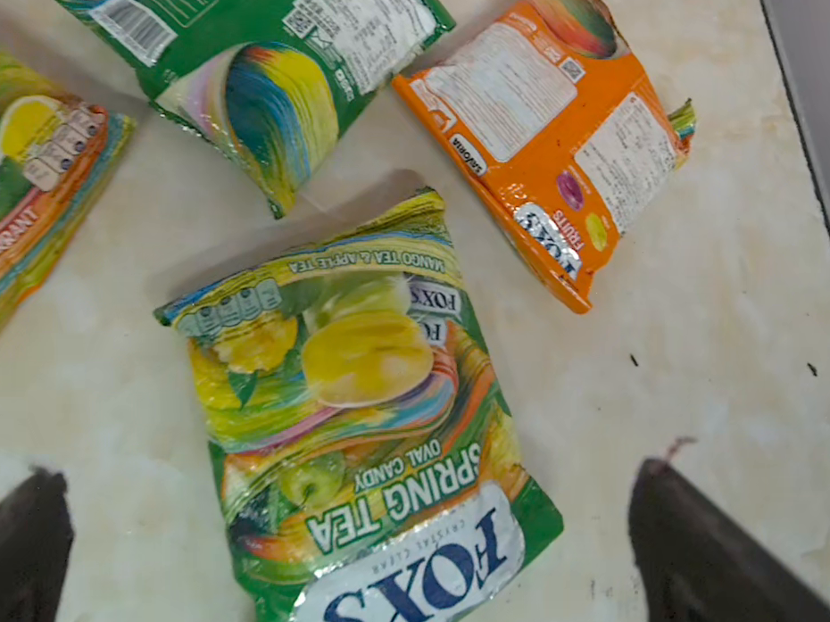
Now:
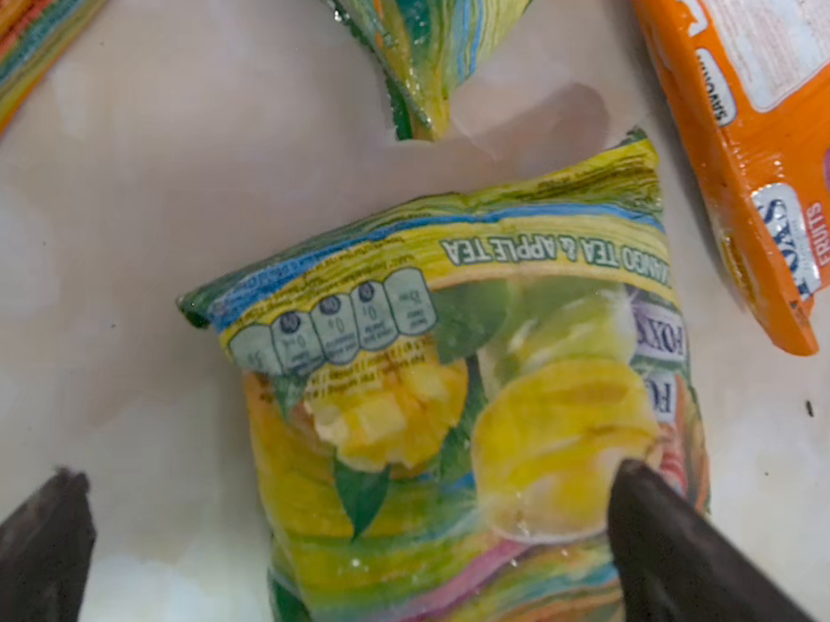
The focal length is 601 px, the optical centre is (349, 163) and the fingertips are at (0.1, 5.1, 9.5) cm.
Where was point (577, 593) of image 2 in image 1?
[374, 433]
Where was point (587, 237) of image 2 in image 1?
[378, 250]
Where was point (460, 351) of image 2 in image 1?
[293, 313]
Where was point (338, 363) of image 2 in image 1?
[229, 326]
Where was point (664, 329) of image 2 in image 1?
[436, 295]
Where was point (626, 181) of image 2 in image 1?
[419, 218]
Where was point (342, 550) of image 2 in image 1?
[235, 413]
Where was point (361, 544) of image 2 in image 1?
[245, 410]
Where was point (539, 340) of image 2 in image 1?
[343, 304]
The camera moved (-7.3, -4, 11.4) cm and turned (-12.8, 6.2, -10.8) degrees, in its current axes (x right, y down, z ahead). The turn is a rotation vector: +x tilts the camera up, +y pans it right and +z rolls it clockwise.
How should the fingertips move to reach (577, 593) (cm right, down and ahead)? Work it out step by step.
Same point in image 1: (374, 433)
Lens distortion: small
Without the rotation = (374, 433) rotated by (12.8, -6.2, 10.8) degrees = (274, 280)
Disparity in y = 280 − 593 = -313 px
Pixels from centre = 280 − 163 = 117 px
Depth = (focal length × move down − pixels from centre × move ahead) / disparity = (601 × (-4) − 117 × 11.4) / (-313) = (-2404 − 1333.8) / (-313) = -3737.8 / (-313) = 11.9 cm
Right of the camera ≈ 4.6 cm
Down from the camera ≈ 8.0 cm
Offset = (right, down, depth) − fingertips = (4.6, 8.0, 11.9) − (0.1, 5.1, 9.5) = (4.5, 2.9, 2.4) cm
Between the fingers? no
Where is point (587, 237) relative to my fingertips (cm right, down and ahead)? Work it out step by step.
Same point in image 1: (378, 250)
Lens distortion: small
Without the rotation = (378, 250) rotated by (12.8, -6.2, 10.8) degrees = (309, 113)
Disparity in x = 309 − 587 = -278 px
Pixels from centre = 309 − 349 = -40 px
Depth = (focal length × move right − pixels from centre × move ahead) / disparity = (601 × (-7.3) − (-40) × 11.4) / (-278) = (-4387.3 − (-456)) / (-278) = -3931.3 / (-278) = 14.1 cm
Right of the camera = (x − centre x) × depth / focal length = (587 − 349) × 14.1 / 601 = 5.6 cm
Down from the camera = (y − centre y) × depth / focal length = (237 − 163) × 14.1 / 601 = 1.7 cm
Offset = (right, down, depth) − fingertips = (5.6, 1.7, 14.1) − (0.1, 5.1, 9.5) = (5.5, -3.4, 4.6) cm
Between the fingers? no
